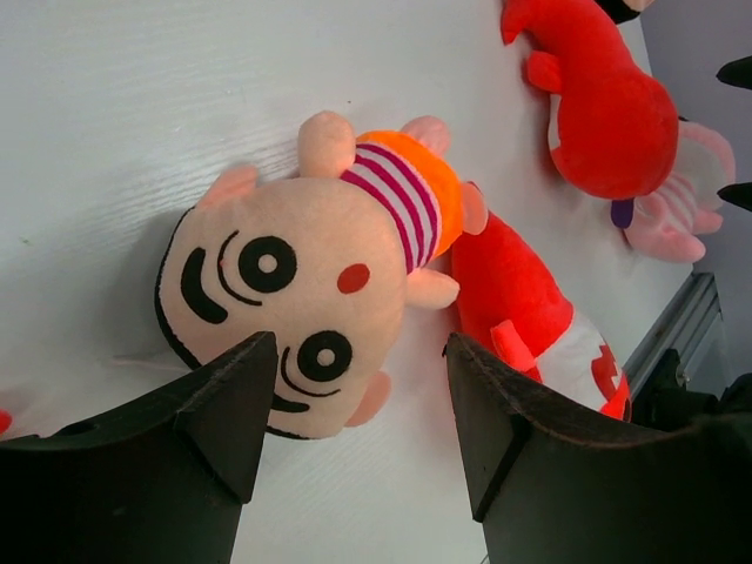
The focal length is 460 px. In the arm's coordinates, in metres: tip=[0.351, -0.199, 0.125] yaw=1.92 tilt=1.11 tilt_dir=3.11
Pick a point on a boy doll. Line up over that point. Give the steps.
Boy doll: at (294, 295)
Spot straight below the gripper: (316, 337)
Gap right in the image ≈ -0.008 m
Gap up in the image ≈ 0.016 m
Image right, in the arm's axes = (cos(yaw), sin(yaw)) = (cos(1.92), sin(1.92)) = (-0.342, 0.940)
Image up, in the arm's axes = (-sin(yaw), cos(yaw)) = (-0.940, -0.342)
Move = gap right · image right + gap up · image up = -0.008 · (-0.342, 0.940) + 0.016 · (-0.940, -0.342) = (-0.012, -0.013) m
Goal = tip + move = (0.351, -0.199) + (-0.012, -0.013) = (0.339, -0.212) m
Length of the move = √((-0.012)² + (-0.013)²) = 0.018 m
Lined up already (within 0.02 m)? 0.018 < 0.02, so yes
